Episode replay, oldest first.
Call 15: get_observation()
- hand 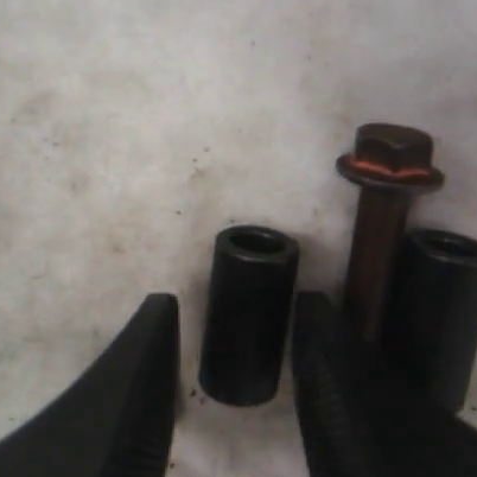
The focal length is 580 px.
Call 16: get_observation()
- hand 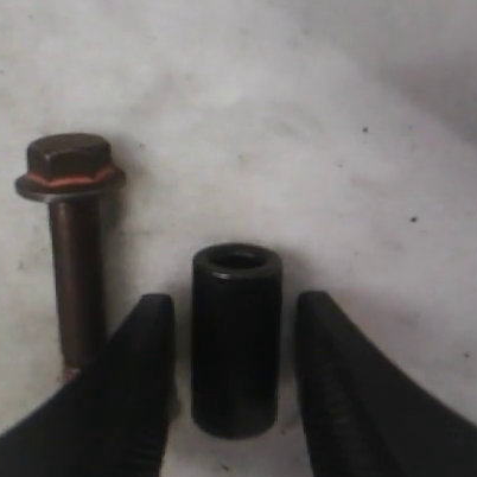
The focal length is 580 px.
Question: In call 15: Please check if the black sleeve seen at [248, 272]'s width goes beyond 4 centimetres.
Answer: No.

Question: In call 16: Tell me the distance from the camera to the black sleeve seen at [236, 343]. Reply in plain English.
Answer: It's about 11.1 centimetres away.

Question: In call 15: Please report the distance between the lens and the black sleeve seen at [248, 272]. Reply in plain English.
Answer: Its depth is about 11.3 centimetres.

